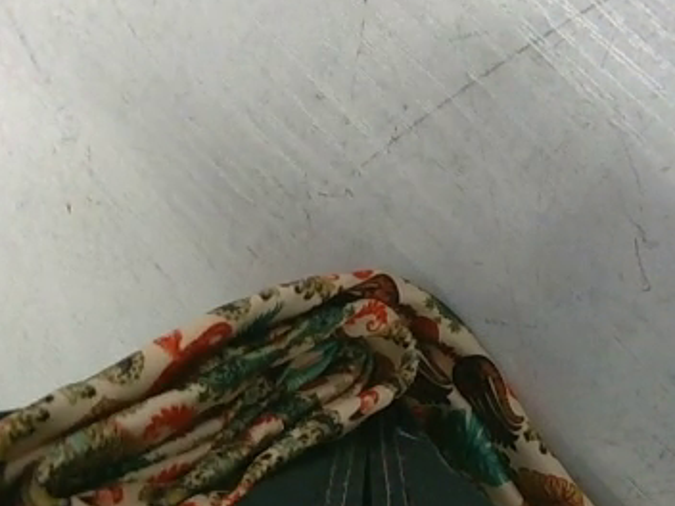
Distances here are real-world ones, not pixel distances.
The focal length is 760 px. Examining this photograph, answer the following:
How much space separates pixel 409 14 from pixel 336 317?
5.0 centimetres

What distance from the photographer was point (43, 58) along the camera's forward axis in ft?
0.586

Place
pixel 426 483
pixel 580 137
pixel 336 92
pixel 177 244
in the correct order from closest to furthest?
pixel 426 483
pixel 580 137
pixel 336 92
pixel 177 244

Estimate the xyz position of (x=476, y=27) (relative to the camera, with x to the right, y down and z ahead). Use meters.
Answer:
(0.021, -0.035, 0.117)

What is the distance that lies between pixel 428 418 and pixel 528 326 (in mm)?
24

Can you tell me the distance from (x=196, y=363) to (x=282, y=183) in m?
0.053

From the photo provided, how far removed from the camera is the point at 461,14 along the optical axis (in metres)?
0.117

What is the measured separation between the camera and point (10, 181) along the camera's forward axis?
203mm

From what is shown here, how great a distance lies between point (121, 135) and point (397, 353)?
0.086 m

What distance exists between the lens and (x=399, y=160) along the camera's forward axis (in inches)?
5.21

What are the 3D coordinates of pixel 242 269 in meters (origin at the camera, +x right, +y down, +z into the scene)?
(-0.020, 0.004, 0.164)

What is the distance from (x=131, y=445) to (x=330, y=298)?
42 millimetres

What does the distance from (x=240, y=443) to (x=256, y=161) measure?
0.065 meters

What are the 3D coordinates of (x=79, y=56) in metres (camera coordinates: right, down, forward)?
(-0.057, -0.043, 0.171)

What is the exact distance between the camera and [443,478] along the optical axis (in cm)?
9.4

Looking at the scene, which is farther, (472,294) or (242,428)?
(472,294)

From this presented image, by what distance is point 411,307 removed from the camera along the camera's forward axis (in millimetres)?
133

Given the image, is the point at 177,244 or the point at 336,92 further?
the point at 177,244

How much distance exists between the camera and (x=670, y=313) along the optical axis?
113mm

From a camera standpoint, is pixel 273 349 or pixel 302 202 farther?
pixel 302 202

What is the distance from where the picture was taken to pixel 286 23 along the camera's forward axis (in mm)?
137

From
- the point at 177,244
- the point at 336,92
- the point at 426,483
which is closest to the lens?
the point at 426,483

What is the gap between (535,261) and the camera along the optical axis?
123mm
